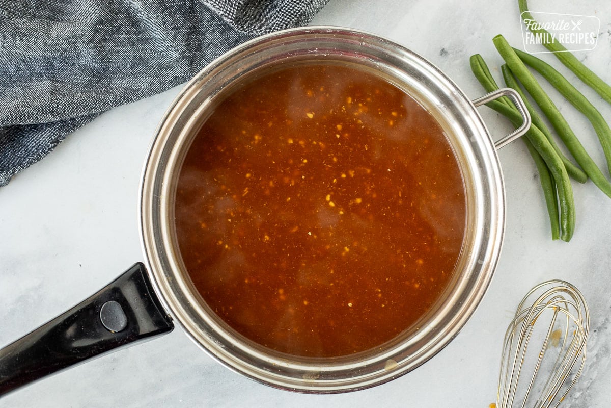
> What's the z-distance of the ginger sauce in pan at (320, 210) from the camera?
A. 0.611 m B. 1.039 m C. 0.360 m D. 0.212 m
C.
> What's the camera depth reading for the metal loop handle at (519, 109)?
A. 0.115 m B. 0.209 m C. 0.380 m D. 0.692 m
C.
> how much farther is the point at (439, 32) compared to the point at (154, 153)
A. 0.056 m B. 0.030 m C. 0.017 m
A.
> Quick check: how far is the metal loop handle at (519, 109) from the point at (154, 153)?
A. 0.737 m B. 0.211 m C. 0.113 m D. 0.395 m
B.
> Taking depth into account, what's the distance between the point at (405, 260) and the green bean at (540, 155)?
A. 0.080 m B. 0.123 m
B.
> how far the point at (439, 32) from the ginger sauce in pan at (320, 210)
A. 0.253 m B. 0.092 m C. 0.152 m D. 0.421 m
C.
